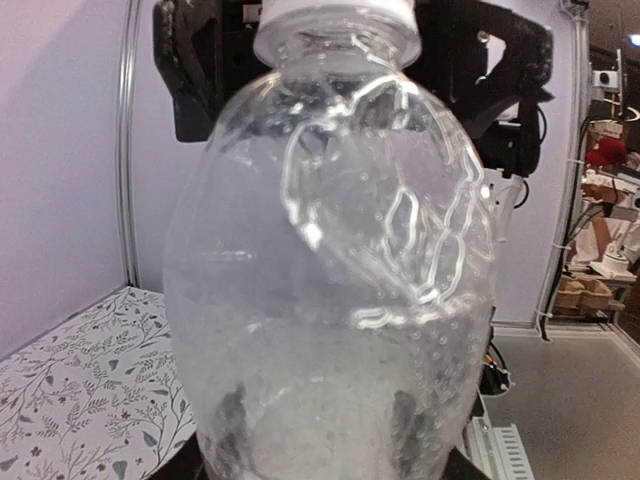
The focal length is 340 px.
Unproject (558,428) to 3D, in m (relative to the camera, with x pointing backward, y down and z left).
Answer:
(-0.361, 0.285, -0.358)

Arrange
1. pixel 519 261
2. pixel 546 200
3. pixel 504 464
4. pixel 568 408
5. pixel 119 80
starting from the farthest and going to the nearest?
pixel 119 80, pixel 519 261, pixel 546 200, pixel 568 408, pixel 504 464

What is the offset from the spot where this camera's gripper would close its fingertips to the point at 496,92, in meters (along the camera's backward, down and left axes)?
(0.002, -0.097, -0.056)

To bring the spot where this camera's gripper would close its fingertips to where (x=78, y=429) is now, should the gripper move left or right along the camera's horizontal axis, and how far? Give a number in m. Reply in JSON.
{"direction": "left", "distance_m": 0.318}

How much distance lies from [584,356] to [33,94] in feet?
3.993

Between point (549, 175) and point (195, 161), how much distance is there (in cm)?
77.0

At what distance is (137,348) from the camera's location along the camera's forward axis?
1.741ft

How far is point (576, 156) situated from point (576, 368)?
0.424 metres

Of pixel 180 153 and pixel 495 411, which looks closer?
pixel 495 411

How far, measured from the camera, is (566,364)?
514 mm

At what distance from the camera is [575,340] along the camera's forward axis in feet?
1.950

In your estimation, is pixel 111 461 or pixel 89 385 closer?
pixel 111 461

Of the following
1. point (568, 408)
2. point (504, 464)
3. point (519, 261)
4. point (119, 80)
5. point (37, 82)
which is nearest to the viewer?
point (504, 464)

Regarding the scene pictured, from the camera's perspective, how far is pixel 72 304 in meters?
0.623

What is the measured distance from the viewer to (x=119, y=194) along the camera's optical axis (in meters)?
0.764

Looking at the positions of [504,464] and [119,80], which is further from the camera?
[119,80]

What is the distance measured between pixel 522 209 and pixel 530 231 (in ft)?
0.170

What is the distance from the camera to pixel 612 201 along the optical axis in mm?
549

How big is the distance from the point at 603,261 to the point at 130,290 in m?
1.557

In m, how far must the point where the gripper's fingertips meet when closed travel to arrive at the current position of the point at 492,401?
0.489

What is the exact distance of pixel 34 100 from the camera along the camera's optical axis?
1.505 feet

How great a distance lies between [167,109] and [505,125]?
27.47 inches

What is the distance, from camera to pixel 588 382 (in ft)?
1.473

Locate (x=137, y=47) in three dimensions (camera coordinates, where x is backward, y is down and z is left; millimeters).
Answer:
(-684, -472, 450)

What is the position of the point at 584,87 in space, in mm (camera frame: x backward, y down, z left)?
(-507, -306, -551)

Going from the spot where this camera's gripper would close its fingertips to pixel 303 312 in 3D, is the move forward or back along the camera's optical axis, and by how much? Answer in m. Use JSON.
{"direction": "back", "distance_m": 0.041}

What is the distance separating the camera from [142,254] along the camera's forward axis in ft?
2.682
